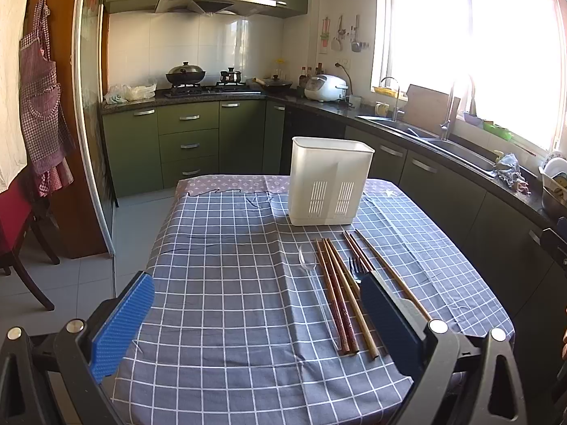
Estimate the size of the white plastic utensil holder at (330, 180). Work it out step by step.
Actual size: about 16.7 cm
Opposite edges: (326, 225), (334, 139)
Size in the image = sqrt((334 - 326)^2 + (225 - 139)^2) = 86 px
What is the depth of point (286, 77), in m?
2.249
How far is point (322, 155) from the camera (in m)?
0.396
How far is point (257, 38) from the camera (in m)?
2.082
